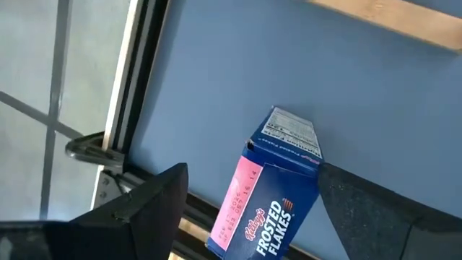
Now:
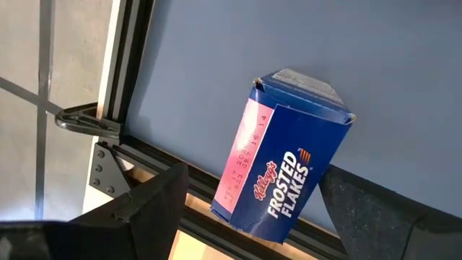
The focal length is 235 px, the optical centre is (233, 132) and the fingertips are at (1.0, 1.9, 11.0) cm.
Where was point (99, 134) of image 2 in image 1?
[105, 163]
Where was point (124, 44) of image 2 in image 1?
[131, 76]
